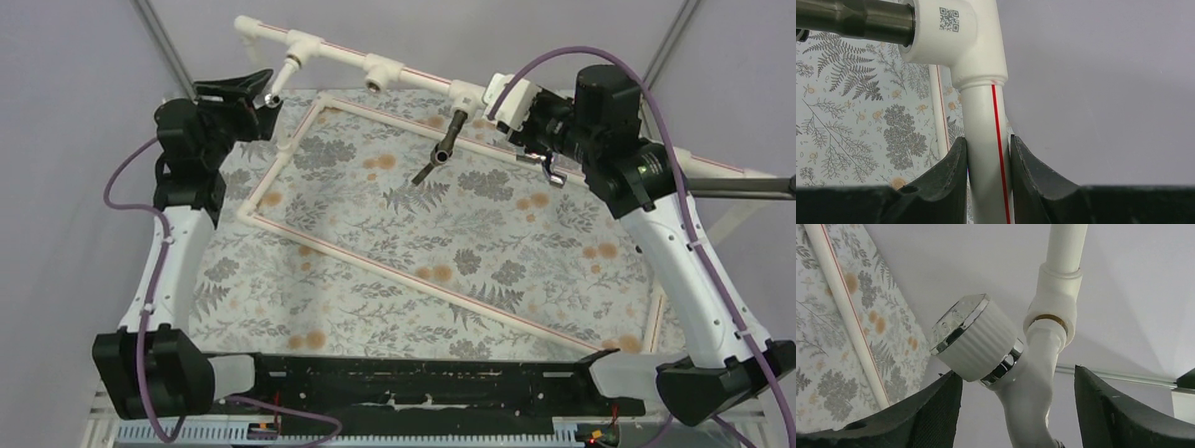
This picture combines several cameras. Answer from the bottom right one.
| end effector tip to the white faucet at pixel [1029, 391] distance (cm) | 1.2 |
